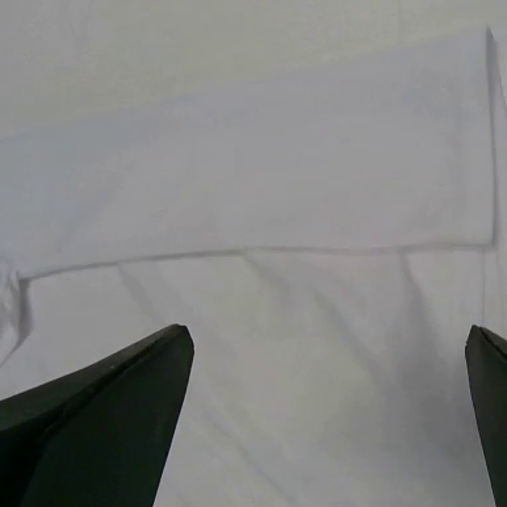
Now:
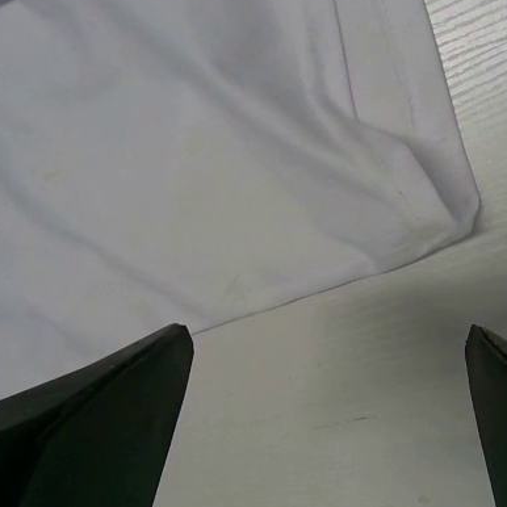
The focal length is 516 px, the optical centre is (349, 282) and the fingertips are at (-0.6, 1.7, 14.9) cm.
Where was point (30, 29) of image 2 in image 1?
[245, 279]
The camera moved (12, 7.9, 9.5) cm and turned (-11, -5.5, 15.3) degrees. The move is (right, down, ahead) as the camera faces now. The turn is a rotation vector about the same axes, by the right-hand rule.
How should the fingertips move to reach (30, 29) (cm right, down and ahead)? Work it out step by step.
Same point in image 1: (245, 279)
Lens distortion: small
Without the rotation = (245, 279) rotated by (11, 5.5, -15.3) degrees = (284, 202)
Disparity in x = 284 - 30 = 254 px
Pixels from centre = 284 - 349 = -65 px
Depth = (focal length * move right - pixels from centre * move ahead) / disparity = (516 * 12 - (-65) * 9.5) / 254 = (6192 - (-617.5)) / 254 = 6809.5 / 254 = 26.8 cm
Right of the camera: about -16.8 cm
Down from the camera: about -13.3 cm
From the fingertips = (right, down, depth) - fingertips = (-16.8, -13.3, 26.8) - (-0.6, 1.7, 14.9) = (-16.2, -15.0, 11.9) cm
Would the fingertips close on that exact spot? no
